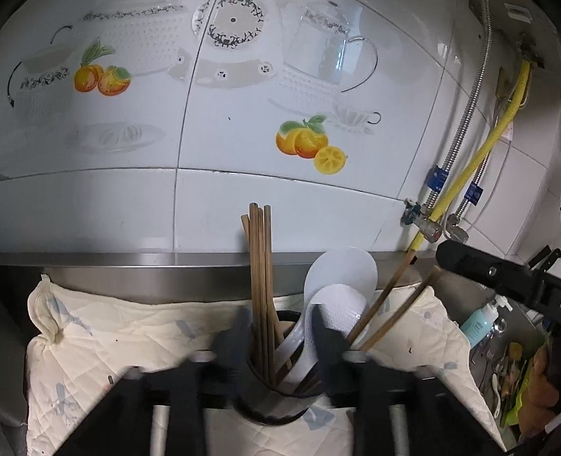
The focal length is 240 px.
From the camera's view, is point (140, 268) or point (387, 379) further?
point (140, 268)

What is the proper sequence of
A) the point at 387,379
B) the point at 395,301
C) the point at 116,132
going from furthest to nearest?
the point at 395,301 > the point at 116,132 > the point at 387,379

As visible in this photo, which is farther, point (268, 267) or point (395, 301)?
point (395, 301)

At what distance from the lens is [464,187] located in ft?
1.273

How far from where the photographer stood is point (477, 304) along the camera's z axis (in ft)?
1.388

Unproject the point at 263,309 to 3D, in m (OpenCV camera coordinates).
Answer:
(-0.017, 0.080, 0.223)

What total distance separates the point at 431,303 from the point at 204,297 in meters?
0.514

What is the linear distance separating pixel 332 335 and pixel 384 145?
0.288 metres

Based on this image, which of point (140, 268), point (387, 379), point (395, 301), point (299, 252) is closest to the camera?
point (387, 379)

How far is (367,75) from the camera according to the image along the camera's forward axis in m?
0.231

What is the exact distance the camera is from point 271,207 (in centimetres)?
29.5

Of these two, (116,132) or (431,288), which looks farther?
(431,288)

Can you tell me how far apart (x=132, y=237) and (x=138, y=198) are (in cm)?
5.3

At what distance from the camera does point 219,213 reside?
0.898 feet

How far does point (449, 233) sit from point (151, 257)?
21.90 inches

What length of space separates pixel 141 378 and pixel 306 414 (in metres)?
0.270

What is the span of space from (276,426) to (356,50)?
454mm

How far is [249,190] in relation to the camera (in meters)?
0.271

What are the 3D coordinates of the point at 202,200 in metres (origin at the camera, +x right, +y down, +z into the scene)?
(-0.088, -0.032, 0.257)

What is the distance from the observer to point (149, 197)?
230mm

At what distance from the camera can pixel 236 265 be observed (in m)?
0.290

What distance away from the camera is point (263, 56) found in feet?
0.625

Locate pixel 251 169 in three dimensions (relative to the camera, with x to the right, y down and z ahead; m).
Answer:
(-0.031, -0.065, 0.258)
